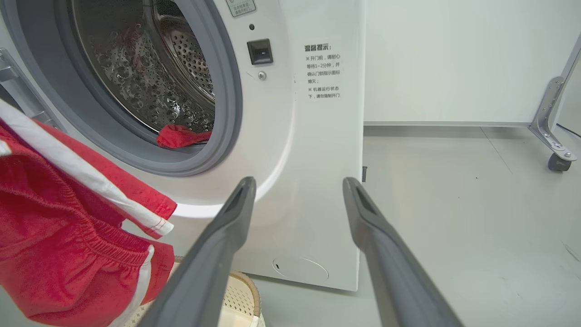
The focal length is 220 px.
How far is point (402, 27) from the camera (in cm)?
63.3
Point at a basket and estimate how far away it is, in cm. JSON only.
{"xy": [241, 314], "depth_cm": 39.5}
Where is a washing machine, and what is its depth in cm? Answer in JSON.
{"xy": [238, 69], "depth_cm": 22.8}
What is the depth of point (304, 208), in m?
0.31
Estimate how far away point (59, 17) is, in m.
0.29
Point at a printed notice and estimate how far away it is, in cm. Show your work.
Location: (323, 74)
Endpoints: (305, 71), (343, 71)
Apparent size = 343 - 305 = 38 px
True size ≈ 3.3 cm
Depth = focal length × true size / apparent size = 220 × 3.3 / 38 = 19.1 cm
